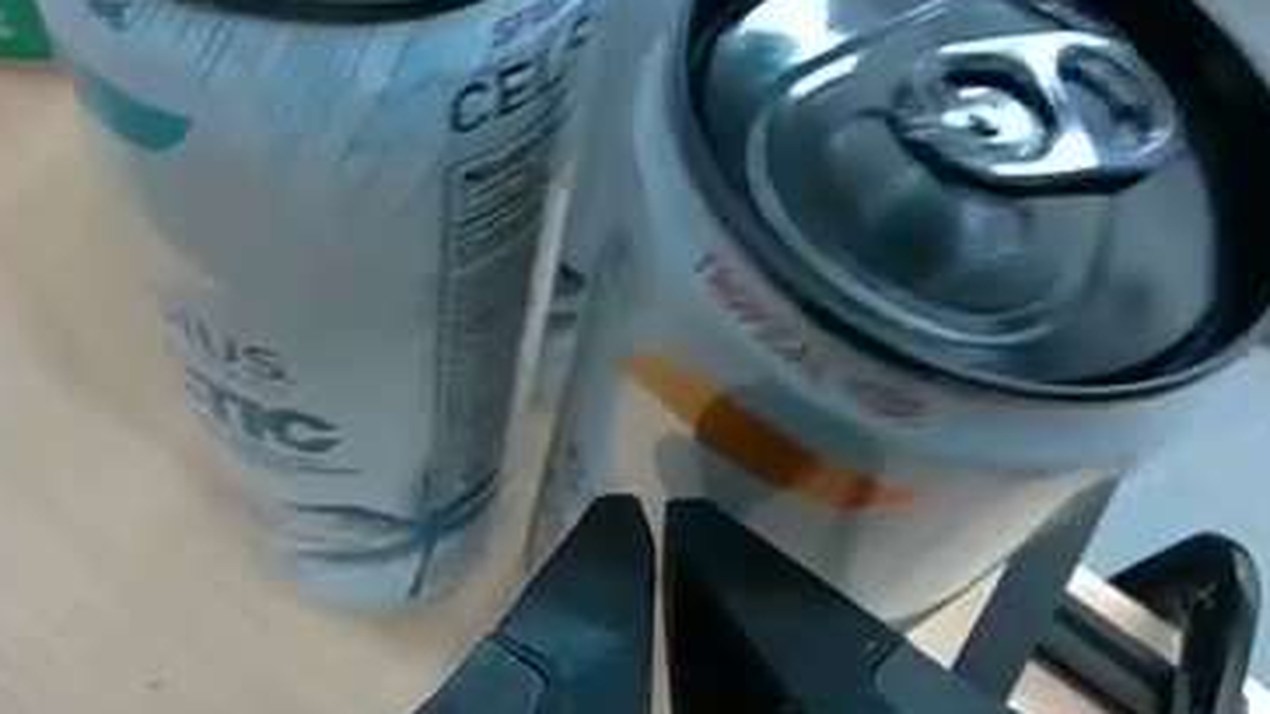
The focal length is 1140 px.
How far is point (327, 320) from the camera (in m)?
0.124
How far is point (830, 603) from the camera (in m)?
0.081
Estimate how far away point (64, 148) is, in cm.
26.3
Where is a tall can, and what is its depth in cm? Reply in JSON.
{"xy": [953, 250], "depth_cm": 10.0}
